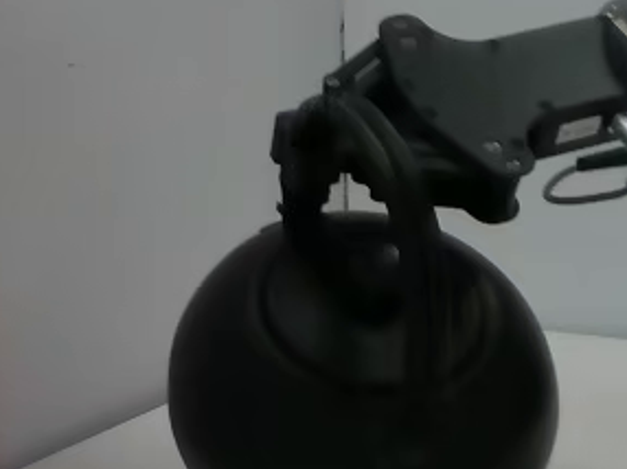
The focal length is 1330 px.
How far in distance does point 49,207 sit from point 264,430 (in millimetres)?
355

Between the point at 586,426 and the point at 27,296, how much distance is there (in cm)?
31.4

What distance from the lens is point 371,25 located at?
3.319 ft

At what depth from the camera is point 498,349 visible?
40.2 cm

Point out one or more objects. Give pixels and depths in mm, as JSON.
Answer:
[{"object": "handle", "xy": [408, 279], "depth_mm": 390}]

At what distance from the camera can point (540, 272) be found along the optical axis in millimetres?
989

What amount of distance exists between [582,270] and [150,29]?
371 millimetres

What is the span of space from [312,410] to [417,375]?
32 mm

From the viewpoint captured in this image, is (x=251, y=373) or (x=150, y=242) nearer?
(x=251, y=373)

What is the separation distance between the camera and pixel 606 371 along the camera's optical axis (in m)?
0.874

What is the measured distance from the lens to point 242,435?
396 mm

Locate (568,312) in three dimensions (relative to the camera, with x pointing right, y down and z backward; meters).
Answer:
(0.182, 0.055, -0.984)

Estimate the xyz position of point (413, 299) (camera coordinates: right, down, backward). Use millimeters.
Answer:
(29, 19, -390)

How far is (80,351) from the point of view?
75.0cm

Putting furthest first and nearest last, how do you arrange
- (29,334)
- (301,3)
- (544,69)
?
(301,3)
(29,334)
(544,69)

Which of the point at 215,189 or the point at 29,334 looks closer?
the point at 29,334

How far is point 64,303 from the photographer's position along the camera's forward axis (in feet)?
2.405

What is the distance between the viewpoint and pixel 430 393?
388 millimetres
